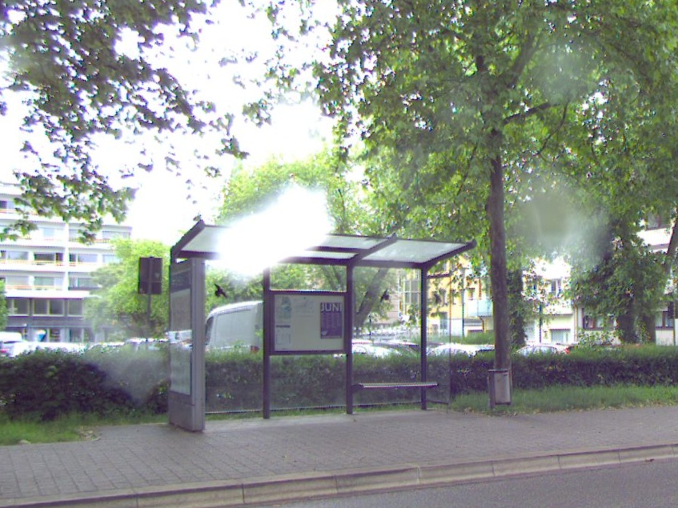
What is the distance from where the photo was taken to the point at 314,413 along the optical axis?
12.6 metres

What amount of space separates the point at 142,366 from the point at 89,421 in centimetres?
227

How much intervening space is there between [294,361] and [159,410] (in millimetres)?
4513

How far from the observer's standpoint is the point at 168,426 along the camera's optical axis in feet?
36.2

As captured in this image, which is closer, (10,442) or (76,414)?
(10,442)

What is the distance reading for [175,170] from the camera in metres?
14.4

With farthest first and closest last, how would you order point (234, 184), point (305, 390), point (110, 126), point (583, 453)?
point (234, 184)
point (305, 390)
point (110, 126)
point (583, 453)

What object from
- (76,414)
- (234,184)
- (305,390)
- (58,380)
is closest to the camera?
(76,414)

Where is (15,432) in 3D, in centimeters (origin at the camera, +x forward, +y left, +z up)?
(1020, 402, -217)

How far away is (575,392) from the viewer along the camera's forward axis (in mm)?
14339

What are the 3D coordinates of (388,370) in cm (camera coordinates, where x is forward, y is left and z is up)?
(1608, -104, -231)

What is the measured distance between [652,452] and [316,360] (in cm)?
746

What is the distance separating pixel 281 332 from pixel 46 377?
3820 millimetres

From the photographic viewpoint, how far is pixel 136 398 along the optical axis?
13.8 m

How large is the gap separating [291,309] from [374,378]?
11.7 ft

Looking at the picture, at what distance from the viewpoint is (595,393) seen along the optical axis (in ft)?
47.5

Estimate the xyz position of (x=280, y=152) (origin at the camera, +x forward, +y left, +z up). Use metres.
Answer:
(43.39, 3.02, 5.20)

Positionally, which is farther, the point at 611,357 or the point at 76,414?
the point at 611,357

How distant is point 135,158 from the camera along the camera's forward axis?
40.5ft

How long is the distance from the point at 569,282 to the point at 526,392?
40.3 feet

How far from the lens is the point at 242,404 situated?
14.7m

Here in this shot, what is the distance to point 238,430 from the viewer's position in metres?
10.6

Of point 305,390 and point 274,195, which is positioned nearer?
point 305,390
